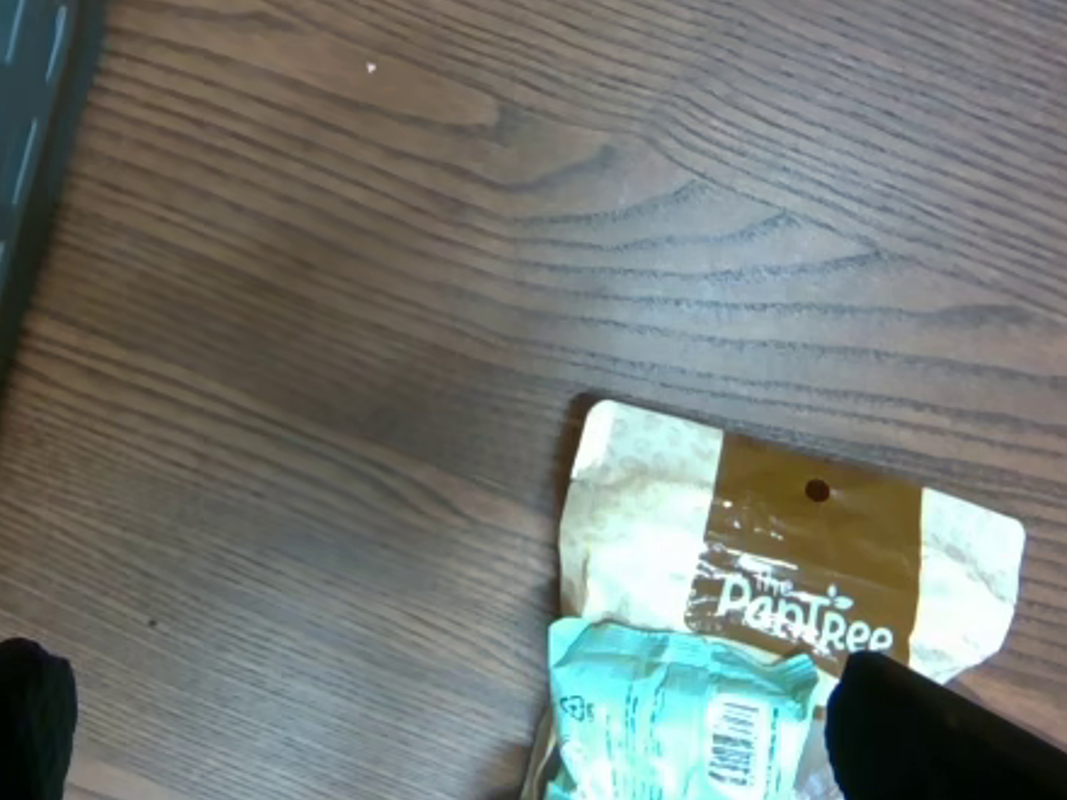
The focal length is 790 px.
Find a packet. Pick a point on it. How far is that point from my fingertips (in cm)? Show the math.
Where the fingertips would meet: pixel (432, 688), depth ≈ 9.5 cm
Packet: pixel (682, 713), depth ≈ 23.6 cm
Forward = object depth − fingertip depth = 23.6 − 9.5 = 14.1 cm
Right of the fingertips ≈ 7.4 cm
Down from the fingertips ≈ 5.8 cm
Straight-line distance = √(forward² + right² + down²) = √(14.1² + 7.4² + 5.8²) = 16.9 cm
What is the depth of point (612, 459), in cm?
25.2
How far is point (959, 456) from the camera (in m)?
0.265
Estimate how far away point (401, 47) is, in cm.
25.5
